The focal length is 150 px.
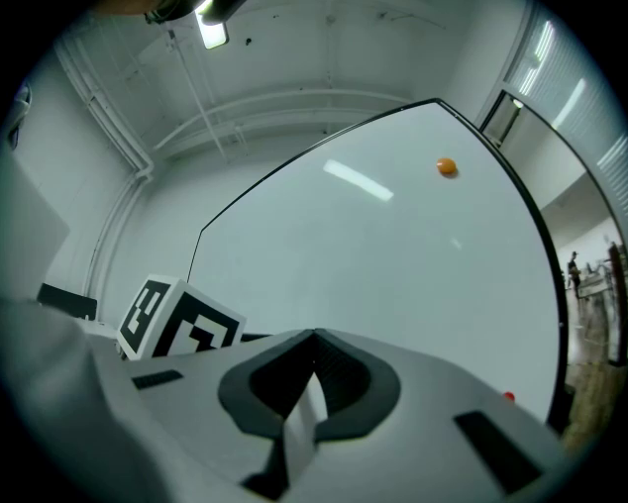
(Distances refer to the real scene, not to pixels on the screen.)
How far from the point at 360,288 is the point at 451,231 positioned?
0.465 feet

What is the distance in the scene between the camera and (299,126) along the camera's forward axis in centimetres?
179.2

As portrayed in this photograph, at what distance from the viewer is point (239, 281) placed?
36.9cm

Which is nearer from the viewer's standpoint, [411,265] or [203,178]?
[411,265]

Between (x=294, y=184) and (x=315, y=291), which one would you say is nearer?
(x=315, y=291)

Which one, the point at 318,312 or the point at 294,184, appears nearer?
the point at 318,312

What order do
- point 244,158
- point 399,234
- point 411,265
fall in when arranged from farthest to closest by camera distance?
1. point 244,158
2. point 399,234
3. point 411,265

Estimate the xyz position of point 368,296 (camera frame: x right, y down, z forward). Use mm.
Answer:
(72, 59, 184)

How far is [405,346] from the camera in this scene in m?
0.138

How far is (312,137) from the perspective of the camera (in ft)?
5.891

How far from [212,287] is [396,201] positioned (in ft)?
1.928

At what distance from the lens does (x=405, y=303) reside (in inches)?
6.14

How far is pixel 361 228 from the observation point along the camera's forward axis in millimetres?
223

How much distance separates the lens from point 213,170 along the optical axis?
5.197ft

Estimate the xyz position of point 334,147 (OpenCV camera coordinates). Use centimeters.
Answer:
(5.1, -26.9, 33.8)

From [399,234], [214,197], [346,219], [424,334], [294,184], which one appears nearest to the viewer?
[424,334]

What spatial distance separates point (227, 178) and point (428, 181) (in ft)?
6.328

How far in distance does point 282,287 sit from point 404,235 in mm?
221

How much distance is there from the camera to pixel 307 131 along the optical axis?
1862 millimetres

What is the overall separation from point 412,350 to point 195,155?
10.015 ft

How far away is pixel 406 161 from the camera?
0.212m

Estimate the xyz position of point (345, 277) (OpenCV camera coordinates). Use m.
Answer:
(0.045, 0.038, 0.212)

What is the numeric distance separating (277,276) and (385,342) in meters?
0.218
